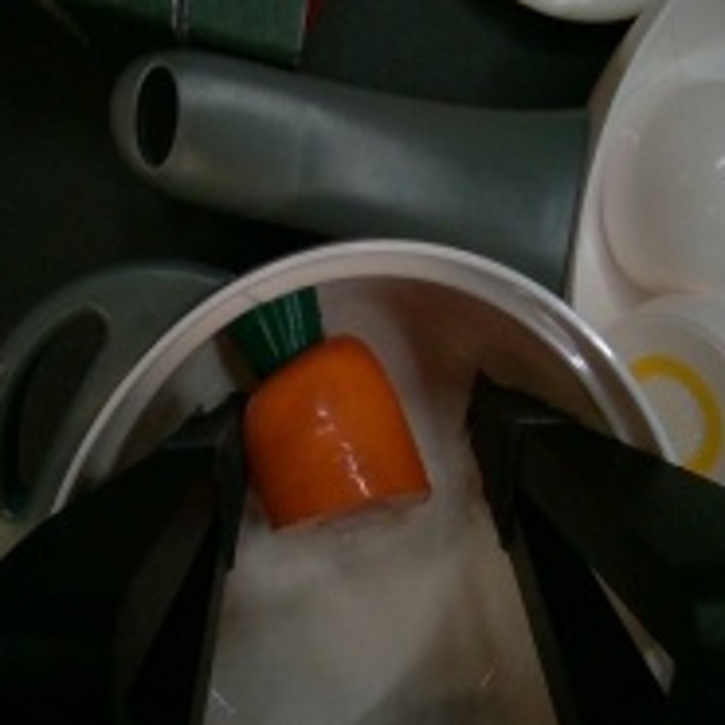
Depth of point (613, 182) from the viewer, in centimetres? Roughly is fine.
16
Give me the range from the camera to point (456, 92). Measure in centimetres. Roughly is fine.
17
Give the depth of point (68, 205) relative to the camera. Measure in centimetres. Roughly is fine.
16
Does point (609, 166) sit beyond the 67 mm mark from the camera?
yes
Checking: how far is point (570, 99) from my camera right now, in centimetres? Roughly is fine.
17
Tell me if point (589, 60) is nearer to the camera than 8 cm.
no
